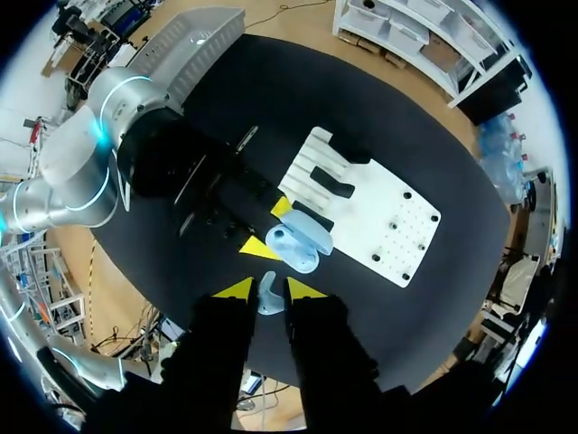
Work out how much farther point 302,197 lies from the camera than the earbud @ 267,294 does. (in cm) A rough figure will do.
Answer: 19 centimetres farther.
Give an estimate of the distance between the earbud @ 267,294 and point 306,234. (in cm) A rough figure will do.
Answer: Around 6 centimetres.
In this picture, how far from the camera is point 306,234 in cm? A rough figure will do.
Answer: 14 centimetres, roughly.
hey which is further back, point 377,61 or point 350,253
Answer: My answer is point 377,61.
